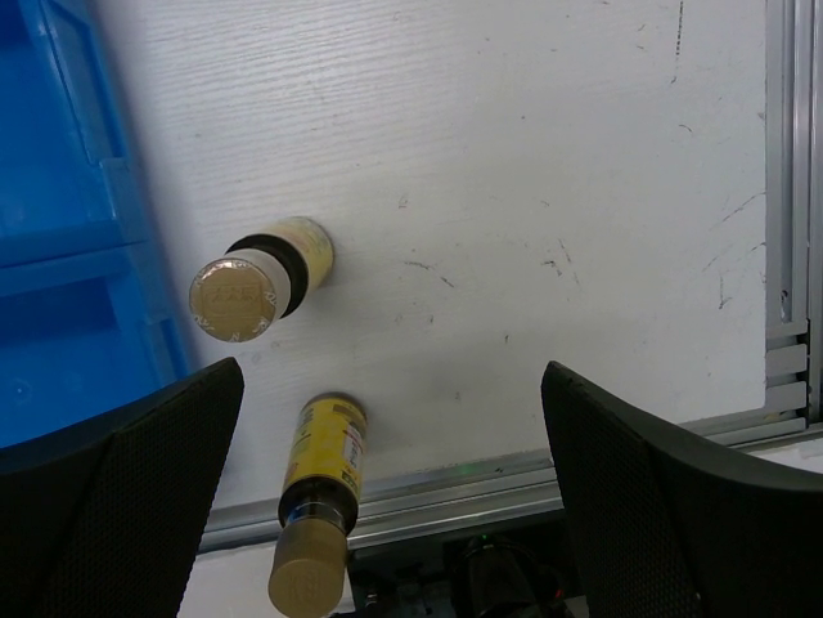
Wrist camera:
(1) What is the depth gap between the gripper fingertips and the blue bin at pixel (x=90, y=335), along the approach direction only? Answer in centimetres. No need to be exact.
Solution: 10
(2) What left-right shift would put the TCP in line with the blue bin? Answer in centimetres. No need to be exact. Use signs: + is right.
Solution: -19
